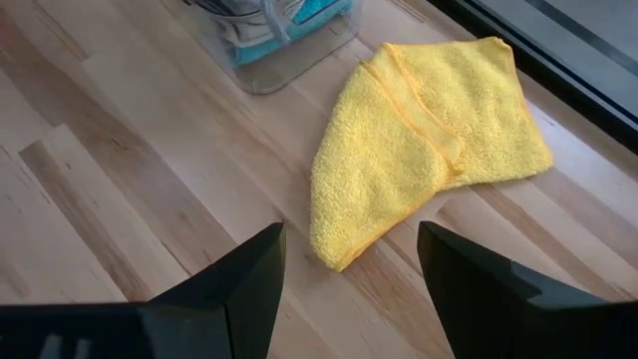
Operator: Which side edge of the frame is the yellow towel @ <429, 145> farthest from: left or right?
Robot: Left.
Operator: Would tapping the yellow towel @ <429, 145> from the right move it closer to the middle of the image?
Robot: Yes.
